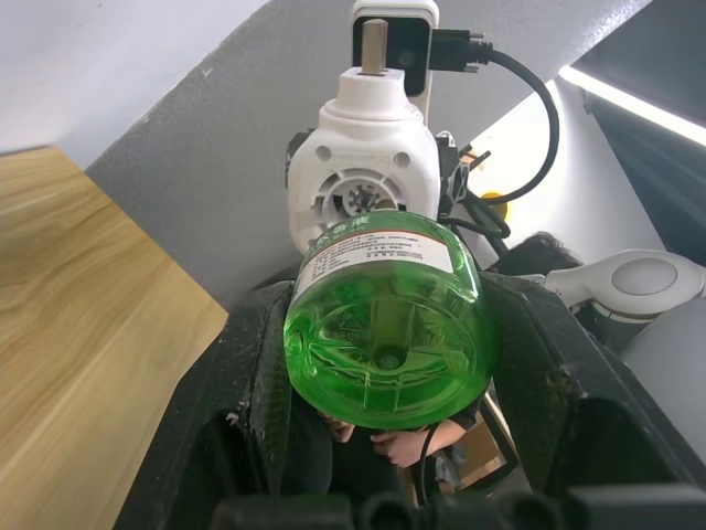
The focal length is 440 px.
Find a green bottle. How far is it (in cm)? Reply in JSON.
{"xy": [391, 339], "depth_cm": 8.7}
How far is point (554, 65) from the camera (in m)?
0.74
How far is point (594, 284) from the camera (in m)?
0.31
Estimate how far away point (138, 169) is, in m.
0.70
